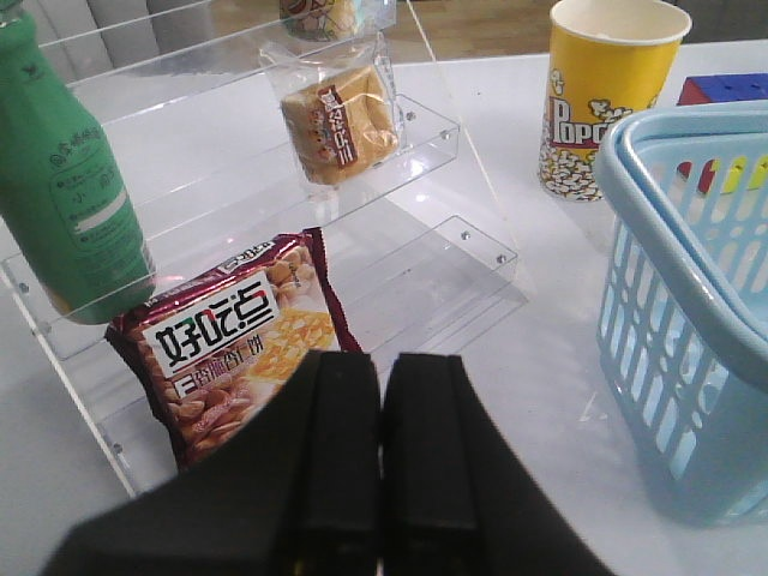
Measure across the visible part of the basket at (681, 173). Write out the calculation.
Physical span ~ 26.1 cm
Edges: (681, 107), (681, 513)
Apparent span = 513 - 107 = 406 px
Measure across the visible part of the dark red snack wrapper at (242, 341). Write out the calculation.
Physical span ~ 13.6 cm
Edges: (147, 395), (333, 290)
Apparent span = sqrt((333 - 147)**2 + (395 - 290)**2) = 214 px
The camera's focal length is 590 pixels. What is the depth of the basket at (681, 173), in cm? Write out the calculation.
Depth = focal length * physical span / apparent span = 590 * 26.1 / 406 = 37.9 cm
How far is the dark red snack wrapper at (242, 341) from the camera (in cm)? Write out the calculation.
Depth = focal length * physical span / apparent span = 590 * 13.6 / 214 = 37.5 cm
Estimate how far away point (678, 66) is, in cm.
84.3
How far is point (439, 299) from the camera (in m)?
0.525
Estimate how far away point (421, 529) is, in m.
0.071
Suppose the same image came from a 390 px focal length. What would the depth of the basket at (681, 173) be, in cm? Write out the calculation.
Depth = focal length * physical span / apparent span = 390 * 26.1 / 406 = 25.1 cm
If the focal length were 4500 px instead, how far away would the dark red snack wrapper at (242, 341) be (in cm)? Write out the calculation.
Depth = focal length * physical span / apparent span = 4500 * 13.6 / 214 = 286.0 cm
